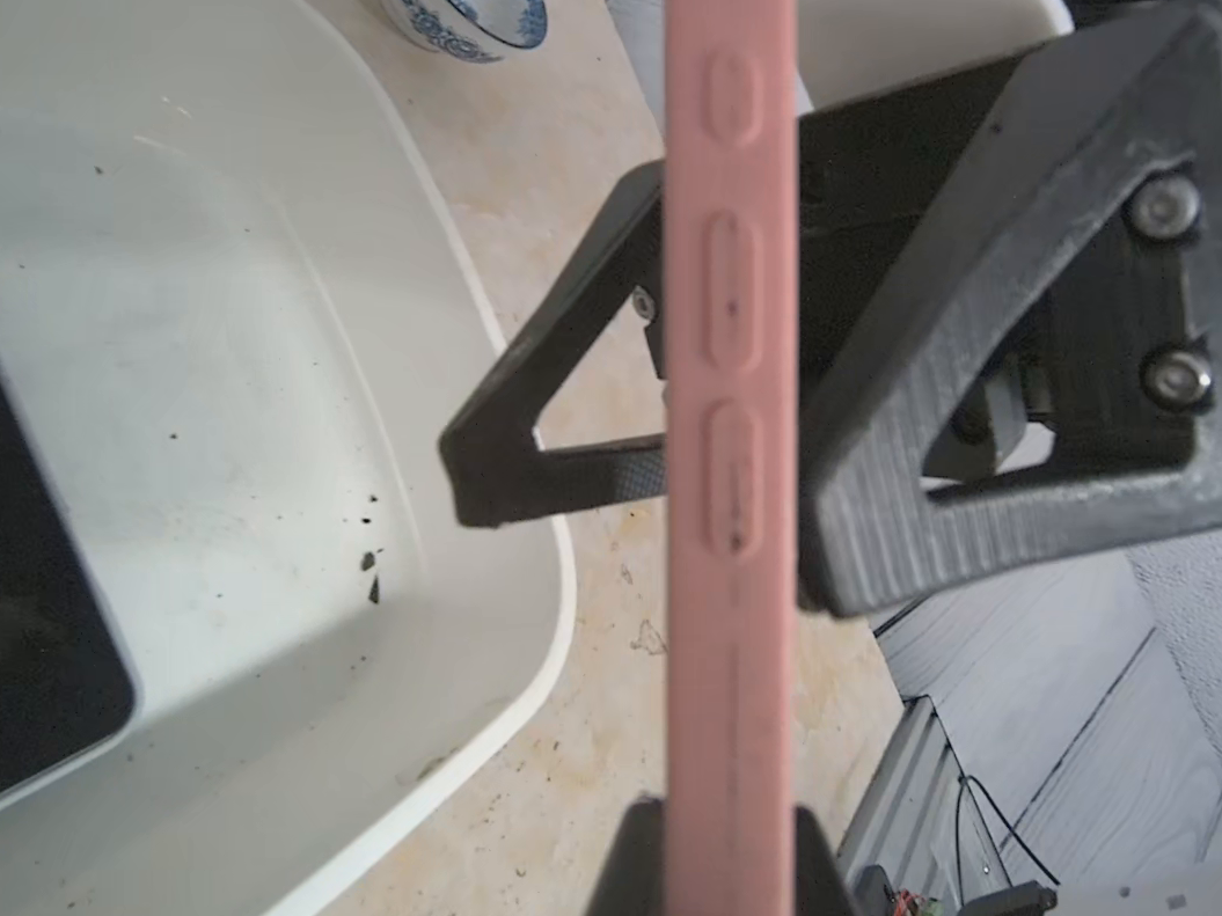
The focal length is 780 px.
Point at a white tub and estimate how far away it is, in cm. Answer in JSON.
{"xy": [329, 189], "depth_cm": 32.0}
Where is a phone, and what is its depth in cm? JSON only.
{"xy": [731, 369], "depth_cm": 6.1}
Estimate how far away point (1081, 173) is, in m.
0.080
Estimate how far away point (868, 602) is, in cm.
7.0
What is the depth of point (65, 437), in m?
0.247
